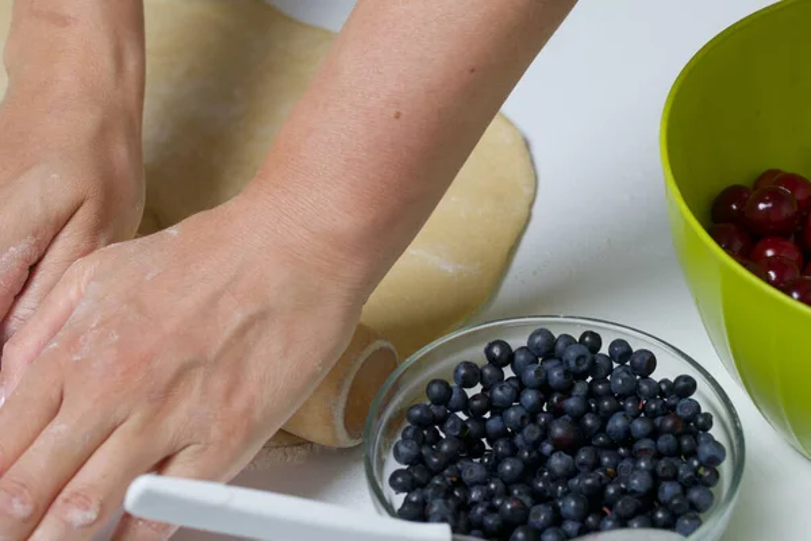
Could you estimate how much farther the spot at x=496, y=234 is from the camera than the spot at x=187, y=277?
~5.1 inches.
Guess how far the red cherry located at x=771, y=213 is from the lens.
~25.1 inches.
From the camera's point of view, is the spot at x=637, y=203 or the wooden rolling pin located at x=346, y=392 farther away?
The spot at x=637, y=203.
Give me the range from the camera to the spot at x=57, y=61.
~28.3 inches.
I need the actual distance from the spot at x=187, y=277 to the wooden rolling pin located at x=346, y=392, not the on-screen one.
~3.2 inches.
